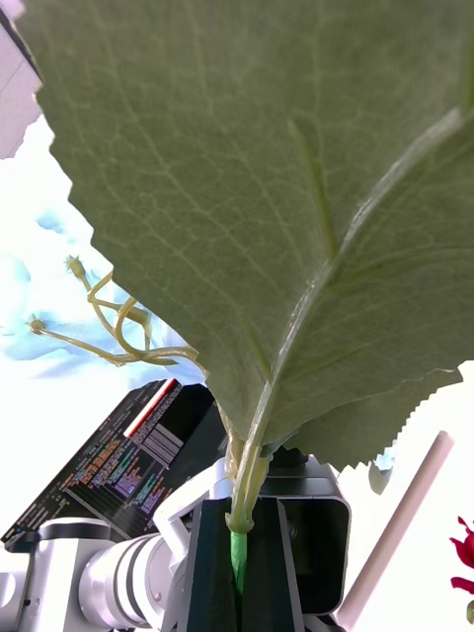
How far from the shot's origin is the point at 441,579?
16.11 inches

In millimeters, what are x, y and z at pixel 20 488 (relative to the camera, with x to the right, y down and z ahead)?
(-917, 741, 1664)

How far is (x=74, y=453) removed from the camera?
69.75 inches

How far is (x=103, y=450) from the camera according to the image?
179.8 cm

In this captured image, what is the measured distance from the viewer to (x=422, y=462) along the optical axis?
554 millimetres

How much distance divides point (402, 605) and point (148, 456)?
1586mm

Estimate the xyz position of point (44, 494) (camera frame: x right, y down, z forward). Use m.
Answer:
(-0.797, 0.754, 1.637)

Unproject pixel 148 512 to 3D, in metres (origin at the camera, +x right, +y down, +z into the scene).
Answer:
(-0.381, 0.889, 1.761)

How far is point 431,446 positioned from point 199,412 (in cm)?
165.6

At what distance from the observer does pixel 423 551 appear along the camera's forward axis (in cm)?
45.7

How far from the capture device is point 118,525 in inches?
66.72

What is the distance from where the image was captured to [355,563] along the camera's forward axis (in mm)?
514

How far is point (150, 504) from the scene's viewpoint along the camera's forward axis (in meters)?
1.78

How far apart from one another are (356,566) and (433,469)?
16.6 cm

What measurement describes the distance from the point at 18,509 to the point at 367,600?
1622 millimetres

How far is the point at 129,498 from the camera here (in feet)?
5.77
